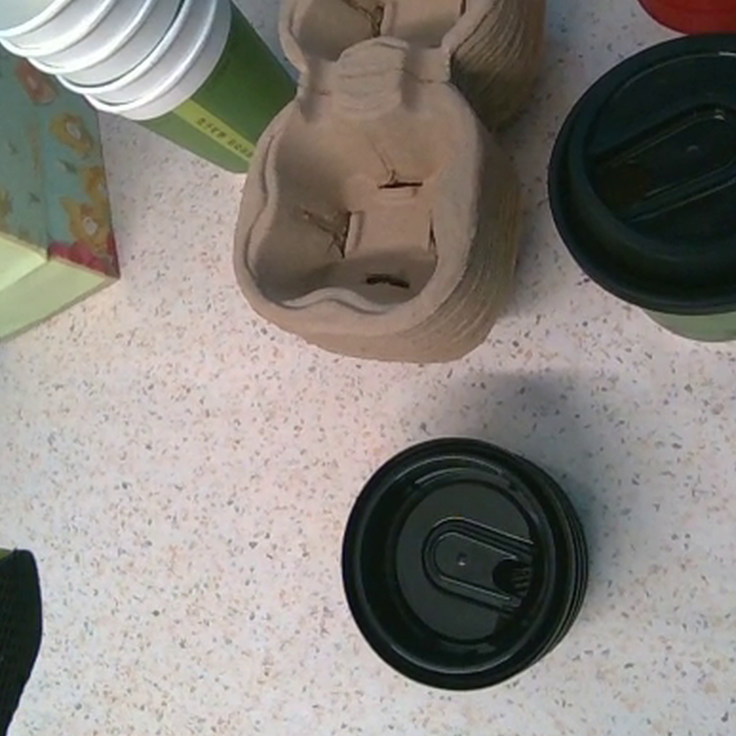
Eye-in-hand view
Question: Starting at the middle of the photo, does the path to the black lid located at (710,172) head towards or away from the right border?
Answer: towards

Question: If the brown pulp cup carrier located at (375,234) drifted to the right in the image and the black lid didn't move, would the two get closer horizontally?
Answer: yes

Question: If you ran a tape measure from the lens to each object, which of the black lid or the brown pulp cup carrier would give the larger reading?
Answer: the brown pulp cup carrier

